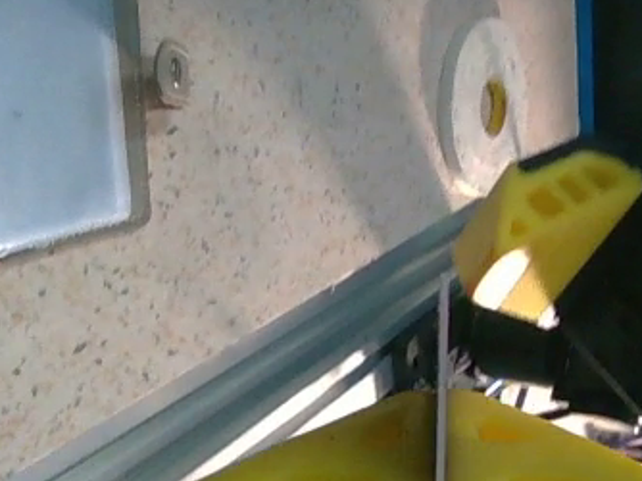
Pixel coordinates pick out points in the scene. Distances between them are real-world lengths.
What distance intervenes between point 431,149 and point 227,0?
18.9 centimetres

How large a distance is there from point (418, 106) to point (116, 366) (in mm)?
234

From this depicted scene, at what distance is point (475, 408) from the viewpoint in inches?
3.31

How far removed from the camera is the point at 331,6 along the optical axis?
14.45 inches

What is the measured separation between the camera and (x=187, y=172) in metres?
0.307

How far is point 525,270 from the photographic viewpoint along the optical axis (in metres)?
0.201

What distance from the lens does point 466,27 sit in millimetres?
471

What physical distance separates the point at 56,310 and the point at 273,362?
0.399 ft

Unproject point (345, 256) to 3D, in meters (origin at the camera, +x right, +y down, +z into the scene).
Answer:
(0.013, 0.008, 0.401)

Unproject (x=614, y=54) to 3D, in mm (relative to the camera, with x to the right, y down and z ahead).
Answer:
(292, -184, 704)

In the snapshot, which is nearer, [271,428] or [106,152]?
[106,152]

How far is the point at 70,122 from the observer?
0.254m

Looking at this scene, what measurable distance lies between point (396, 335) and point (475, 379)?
88 mm

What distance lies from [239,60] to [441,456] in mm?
272

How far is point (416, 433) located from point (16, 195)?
0.642 ft

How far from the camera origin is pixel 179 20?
294 millimetres

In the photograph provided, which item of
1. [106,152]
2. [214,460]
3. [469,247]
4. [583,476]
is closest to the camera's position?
[583,476]

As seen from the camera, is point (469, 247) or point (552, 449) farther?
point (469, 247)

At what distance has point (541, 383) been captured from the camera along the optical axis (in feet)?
1.541

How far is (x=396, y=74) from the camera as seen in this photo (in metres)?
0.420

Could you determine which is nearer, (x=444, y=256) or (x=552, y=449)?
(x=552, y=449)

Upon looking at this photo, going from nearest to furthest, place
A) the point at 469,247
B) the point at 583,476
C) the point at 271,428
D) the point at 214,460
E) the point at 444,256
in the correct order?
the point at 583,476 < the point at 469,247 < the point at 214,460 < the point at 271,428 < the point at 444,256

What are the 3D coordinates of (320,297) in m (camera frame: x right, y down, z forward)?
(0.001, 0.028, 0.388)
